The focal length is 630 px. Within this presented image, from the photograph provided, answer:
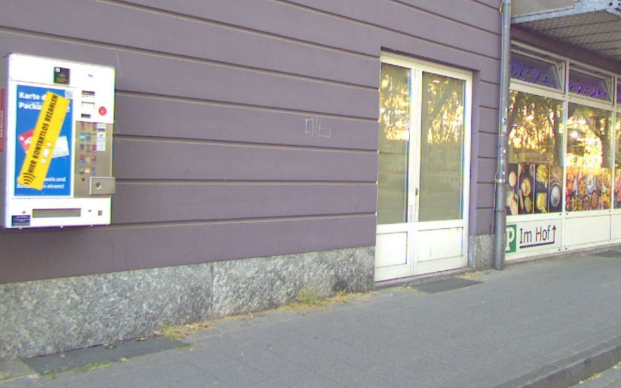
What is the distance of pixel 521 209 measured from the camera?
8999 millimetres

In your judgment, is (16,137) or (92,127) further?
(92,127)

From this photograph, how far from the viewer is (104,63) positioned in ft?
14.5

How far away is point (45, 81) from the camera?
12.8 feet

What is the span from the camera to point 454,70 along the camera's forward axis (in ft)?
25.1

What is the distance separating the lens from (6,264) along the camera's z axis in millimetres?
4008

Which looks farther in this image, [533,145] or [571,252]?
[533,145]

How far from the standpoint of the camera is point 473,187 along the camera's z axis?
8011mm

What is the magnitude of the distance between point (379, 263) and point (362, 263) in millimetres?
439

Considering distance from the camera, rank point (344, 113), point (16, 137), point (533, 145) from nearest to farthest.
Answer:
point (16, 137), point (344, 113), point (533, 145)

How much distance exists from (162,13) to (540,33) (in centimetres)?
610

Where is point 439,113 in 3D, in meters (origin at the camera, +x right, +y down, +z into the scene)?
(1.56, -0.94, 7.56)

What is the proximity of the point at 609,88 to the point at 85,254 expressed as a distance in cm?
1002

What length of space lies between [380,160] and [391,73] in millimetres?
937

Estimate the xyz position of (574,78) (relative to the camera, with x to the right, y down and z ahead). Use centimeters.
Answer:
(499, -212, 1189)

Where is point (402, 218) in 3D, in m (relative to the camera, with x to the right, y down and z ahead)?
(1.04, 0.26, 7.10)

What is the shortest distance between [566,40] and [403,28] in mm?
3948

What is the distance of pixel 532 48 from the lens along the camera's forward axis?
31.2ft

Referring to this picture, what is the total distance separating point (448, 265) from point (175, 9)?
4.54 m

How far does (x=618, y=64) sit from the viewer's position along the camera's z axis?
425 inches

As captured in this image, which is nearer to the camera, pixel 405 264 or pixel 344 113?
pixel 344 113

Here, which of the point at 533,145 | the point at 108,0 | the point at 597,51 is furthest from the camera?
the point at 533,145

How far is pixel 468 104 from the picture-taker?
7.81 m
